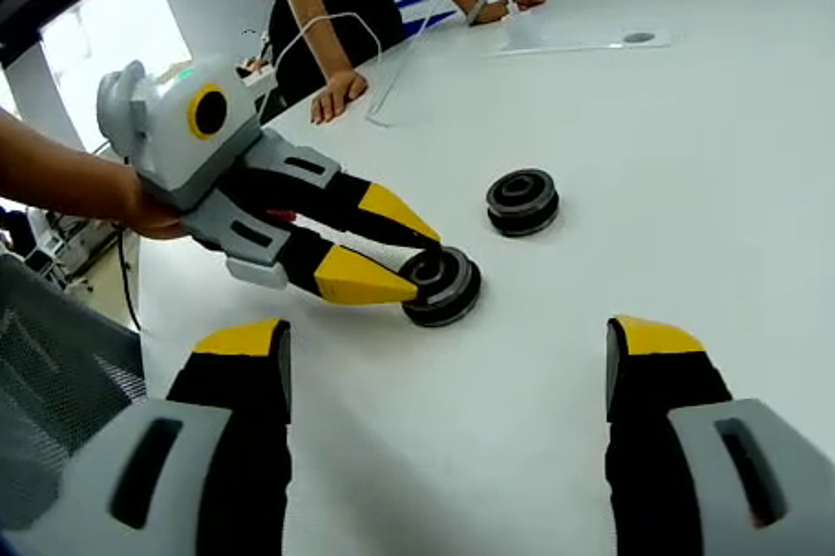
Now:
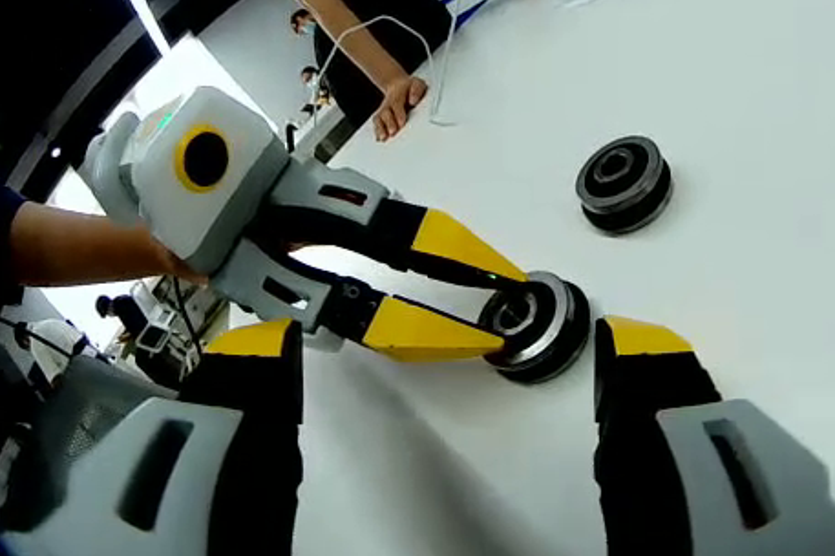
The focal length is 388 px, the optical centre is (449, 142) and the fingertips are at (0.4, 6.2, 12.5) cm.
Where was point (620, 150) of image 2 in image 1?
[525, 177]
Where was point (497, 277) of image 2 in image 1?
[422, 240]
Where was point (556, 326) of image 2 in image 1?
[455, 286]
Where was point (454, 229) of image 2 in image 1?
[393, 200]
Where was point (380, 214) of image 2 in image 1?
[333, 183]
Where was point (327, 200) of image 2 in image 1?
[291, 167]
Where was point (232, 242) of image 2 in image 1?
[209, 187]
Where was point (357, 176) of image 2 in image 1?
[316, 153]
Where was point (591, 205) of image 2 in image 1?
[495, 209]
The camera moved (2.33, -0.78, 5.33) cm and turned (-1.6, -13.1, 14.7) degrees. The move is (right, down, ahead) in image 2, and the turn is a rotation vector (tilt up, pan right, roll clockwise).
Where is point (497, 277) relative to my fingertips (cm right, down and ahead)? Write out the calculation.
Same point in image 1: (422, 240)
Lens distortion: small
Without the rotation = (422, 240) rotated by (1.6, 13.1, -14.7) degrees = (535, 222)
Disparity in y = 222 - 277 = -55 px
Pixels from centre = 222 - 142 = 80 px
Depth = (focal length * move down - pixels from centre * move ahead) / disparity = (388 * (-0.78) - 80 * 5.33) / (-55) = (-302.64 - 426.4) / (-55) = -729.04 / (-55) = 13.3 cm
Right of the camera ≈ 1.7 cm
Down from the camera ≈ 4.9 cm
From the fingertips = (right, down, depth) - fingertips = (1.7, 4.9, 13.3) - (0.4, 6.2, 12.5) = (1.3, -1.3, 0.8) cm
Between the fingers? maybe
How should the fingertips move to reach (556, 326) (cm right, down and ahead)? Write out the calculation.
Same point in image 1: (455, 286)
Lens distortion: too large to triangulate
Estimated depth ≈ 11.5 cm
Right of the camera ≈ 3.5 cm
Down from the camera ≈ 6.1 cm
From the fingertips = (right, down, depth) - fingertips = (3.5, 6.1, 11.5) - (0.4, 6.2, 12.5) = (3.1, -0.1, -1.0) cm
Between the fingers? maybe
